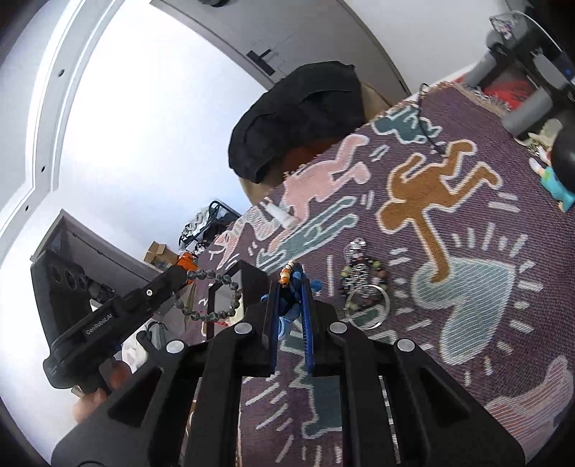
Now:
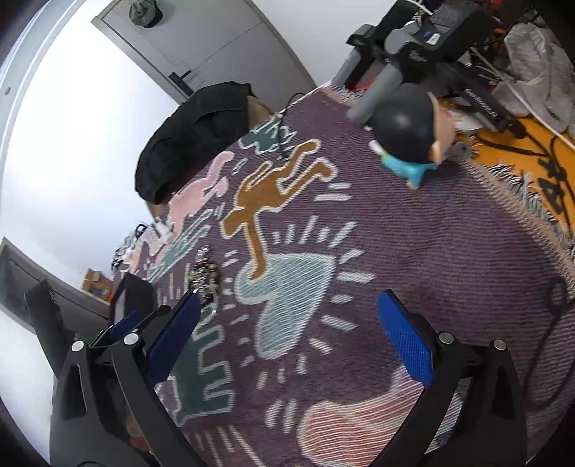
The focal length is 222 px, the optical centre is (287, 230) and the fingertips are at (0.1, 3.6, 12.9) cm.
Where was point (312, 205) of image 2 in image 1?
[487, 211]
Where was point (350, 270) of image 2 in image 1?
[527, 279]
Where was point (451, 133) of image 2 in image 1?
out of view
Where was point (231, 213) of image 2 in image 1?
[388, 205]
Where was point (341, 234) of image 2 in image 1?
[517, 244]
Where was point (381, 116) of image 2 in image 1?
[560, 149]
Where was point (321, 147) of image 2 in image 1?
[478, 150]
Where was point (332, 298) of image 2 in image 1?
[514, 304]
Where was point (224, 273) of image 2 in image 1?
[393, 273]
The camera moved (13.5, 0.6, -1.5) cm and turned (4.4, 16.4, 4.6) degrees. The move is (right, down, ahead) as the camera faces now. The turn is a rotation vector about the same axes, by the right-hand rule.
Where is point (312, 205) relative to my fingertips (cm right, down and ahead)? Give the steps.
In image 1: (487, 211)
Lens distortion: too large to triangulate
Estimated depth ≈ 23.9 cm
Right of the camera = (x - centre x) * depth / focal length = (312 - 287) * 23.9 / 222 = 2.7 cm
Down from the camera = (y - centre y) * depth / focal length = (205 - 230) * 23.9 / 222 = -2.7 cm
From the fingertips = (right, down, depth) - fingertips = (2.7, -2.7, 23.9) - (0.1, 3.6, 12.9) = (2.6, -6.3, 11.0) cm
Would the fingertips close on that exact spot? no
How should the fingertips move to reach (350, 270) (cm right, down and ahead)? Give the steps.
In image 1: (527, 279)
Lens distortion: too large to triangulate
Estimated depth ≈ 17.5 cm
Right of the camera ≈ 5.2 cm
Down from the camera ≈ 3.3 cm
From the fingertips = (right, down, depth) - fingertips = (5.2, 3.3, 17.5) - (0.1, 3.6, 12.9) = (5.1, -0.3, 4.6) cm
Would the fingertips close on that exact spot? no
